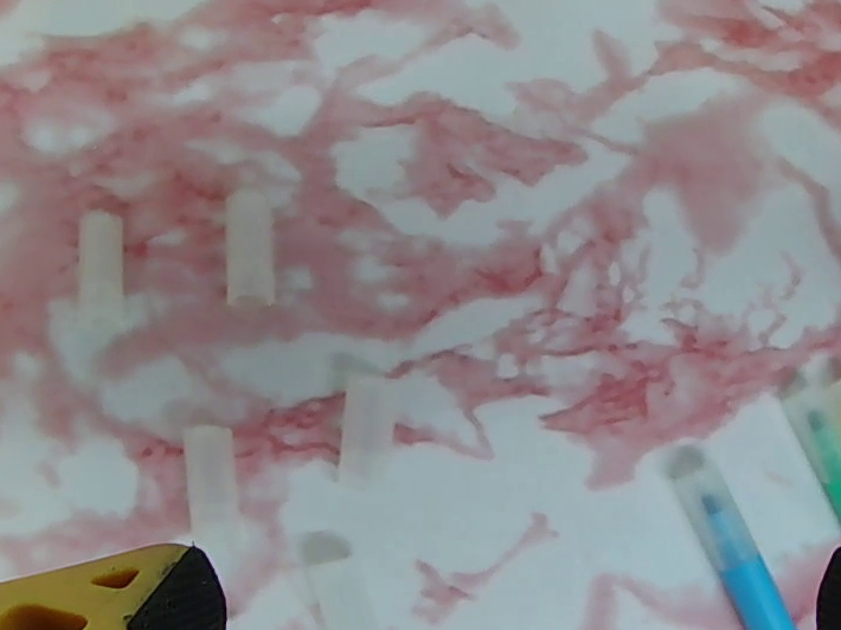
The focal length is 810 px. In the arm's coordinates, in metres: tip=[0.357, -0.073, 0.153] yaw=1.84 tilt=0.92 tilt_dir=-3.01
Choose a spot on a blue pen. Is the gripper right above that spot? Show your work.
Blue pen: pixel (703, 492)
Going straight down, the gripper lands at: (391, 561)
Offset right in the image ≈ 0.102 m
Offset up in the image ≈ 0.021 m
Image right, in the arm's axes = (cos(yaw), sin(yaw)) = (cos(1.84), sin(1.84)) = (-0.266, 0.964)
Image up, in the arm's axes = (-sin(yaw), cos(yaw)) = (-0.964, -0.266)
Move = offset right * image right + offset up * image up = 0.102 * (-0.266, 0.964) + 0.021 * (-0.964, -0.266) = (-0.047, 0.093) m
Target = tip + move = (0.357, -0.073) + (-0.047, 0.093) = (0.310, 0.020) m
Distance to move = sqrt((-0.047)^2 + 0.093^2) = 0.104 m
Lined up (within 0.02 m)? 0.104 >= 0.02, so no
